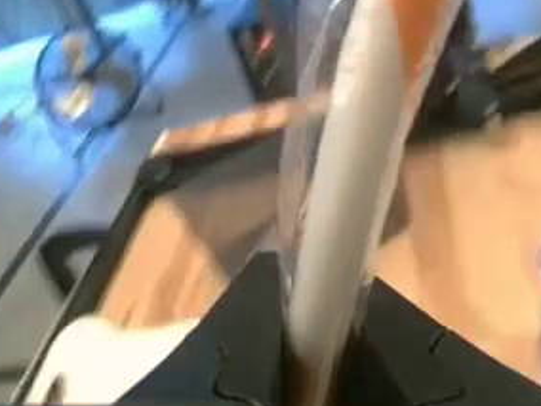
### What is the depth value of the spot at pixel 524,199 (centimeters)?
54.5

### the camera and the wooden table near 532,204 more than 25 centimetres apart?
Yes

### Tell me how far into the scene the spot at pixel 397,227 sits, measured from the camera. Answer in centimeters.
57.1

### what is distance of the spot at pixel 50,8 to the camera
Answer in centimeters.
444.0

